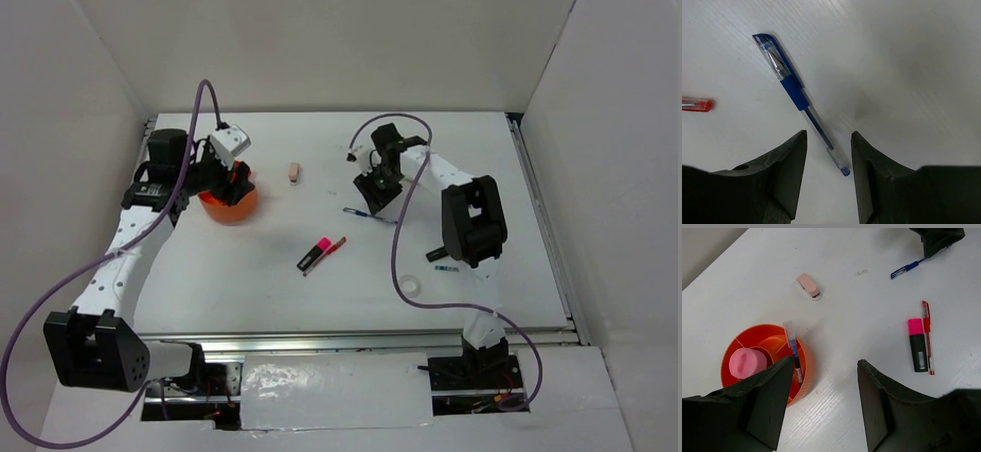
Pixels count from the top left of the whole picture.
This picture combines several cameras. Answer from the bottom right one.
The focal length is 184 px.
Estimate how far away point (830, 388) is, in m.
0.37
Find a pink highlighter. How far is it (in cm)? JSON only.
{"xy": [917, 345], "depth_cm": 35.1}
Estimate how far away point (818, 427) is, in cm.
35.9
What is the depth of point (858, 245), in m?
0.42
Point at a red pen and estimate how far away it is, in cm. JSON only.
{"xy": [927, 337], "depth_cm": 36.1}
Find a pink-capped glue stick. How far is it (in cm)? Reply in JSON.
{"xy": [747, 363], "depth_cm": 23.9}
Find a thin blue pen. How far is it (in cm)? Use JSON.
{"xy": [794, 351], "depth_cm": 30.3}
